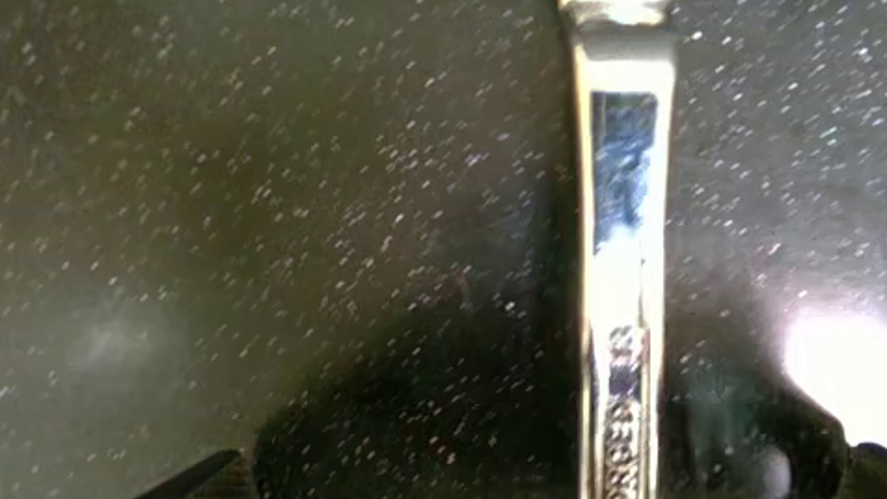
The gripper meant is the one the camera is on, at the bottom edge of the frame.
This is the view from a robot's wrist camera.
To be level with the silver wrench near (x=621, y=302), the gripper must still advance 1.3 cm.
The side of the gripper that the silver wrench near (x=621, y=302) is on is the right.
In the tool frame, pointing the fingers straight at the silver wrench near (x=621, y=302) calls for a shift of 1.3 cm right and 2.7 cm up.
